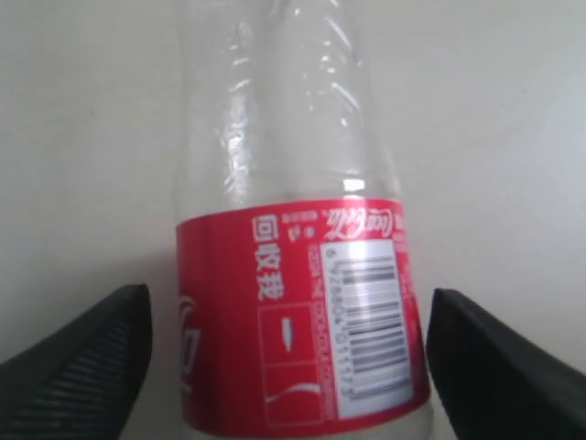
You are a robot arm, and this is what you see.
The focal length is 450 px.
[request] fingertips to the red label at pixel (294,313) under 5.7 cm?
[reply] yes
